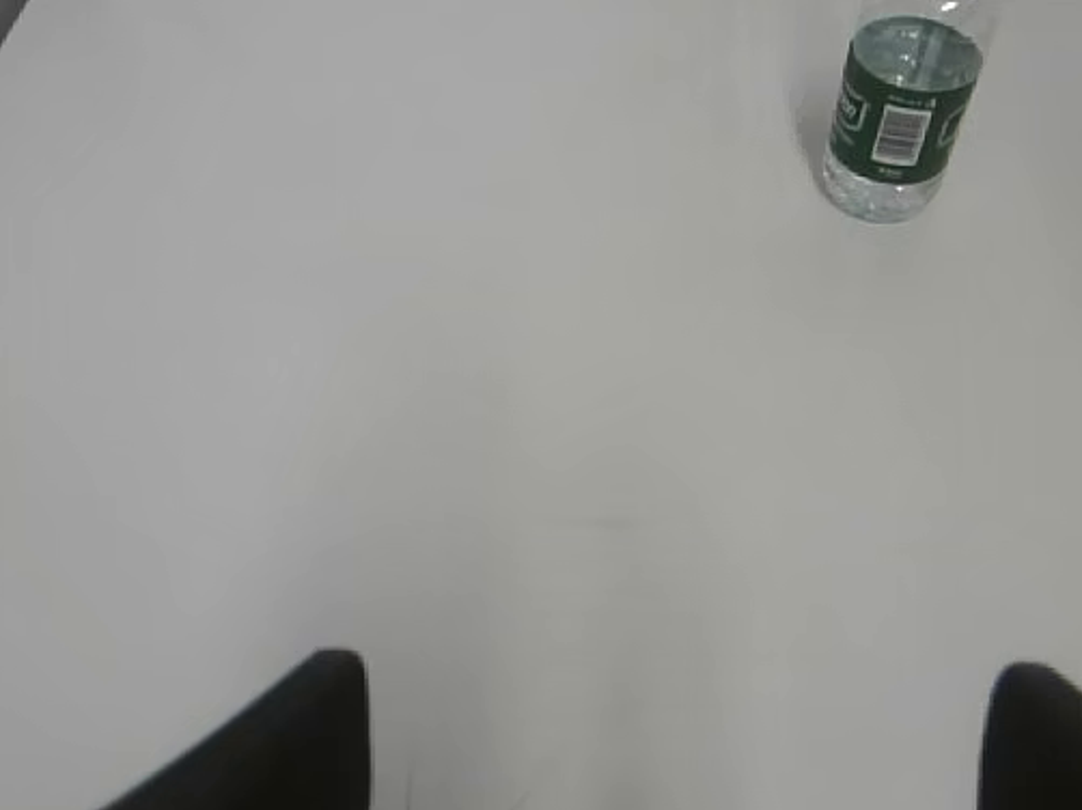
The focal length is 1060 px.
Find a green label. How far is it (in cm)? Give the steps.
Position in the image: (891, 132)
Edge pixels: (837, 104), (953, 139)
Apparent span = sqrt((953 - 837)^2 + (139 - 104)^2) = 121 px
Actual span: about 5.5 cm
Distance = focal length * actual span / apparent span = 1060 * 5.5 / 121 = 48.2 cm
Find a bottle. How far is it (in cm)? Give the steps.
Position in the image: (930, 14)
Edge pixels: (849, 57), (970, 94)
Apparent span = sqrt((970 - 849)^2 + (94 - 57)^2) = 127 px
Actual span: about 5.6 cm
Distance = focal length * actual span / apparent span = 1060 * 5.6 / 127 = 46.7 cm
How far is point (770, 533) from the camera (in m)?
0.40
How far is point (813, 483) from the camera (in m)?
0.42
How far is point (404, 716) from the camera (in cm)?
34.5
